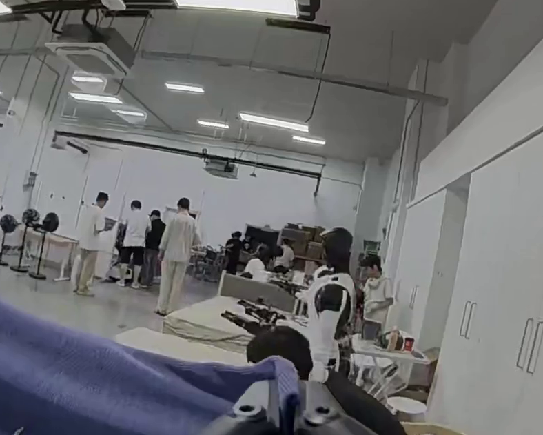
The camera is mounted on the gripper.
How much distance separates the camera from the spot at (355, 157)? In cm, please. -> It's 780 centimeters away.
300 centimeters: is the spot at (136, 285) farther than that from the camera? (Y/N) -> Y
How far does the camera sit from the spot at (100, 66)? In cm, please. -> Maybe 472 centimeters.
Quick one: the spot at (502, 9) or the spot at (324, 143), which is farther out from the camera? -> The spot at (324, 143) sits farther back.
